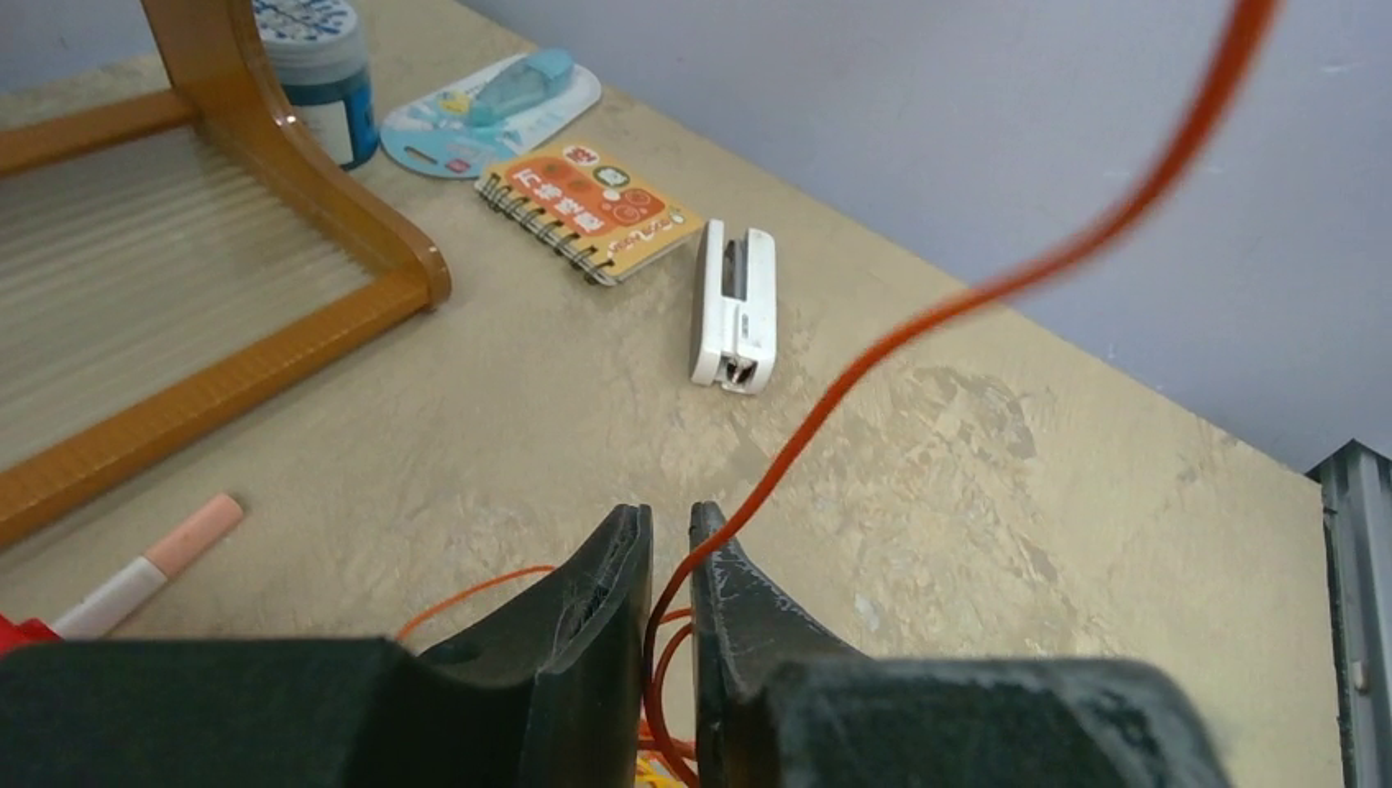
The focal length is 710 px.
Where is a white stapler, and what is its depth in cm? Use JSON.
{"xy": [736, 306], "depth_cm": 34.7}
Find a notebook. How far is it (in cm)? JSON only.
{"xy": [588, 206], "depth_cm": 39.2}
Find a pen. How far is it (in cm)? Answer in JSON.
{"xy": [156, 567], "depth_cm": 23.1}
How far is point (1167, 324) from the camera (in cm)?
44.6
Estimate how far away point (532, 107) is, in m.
0.452
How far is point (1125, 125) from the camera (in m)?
0.394
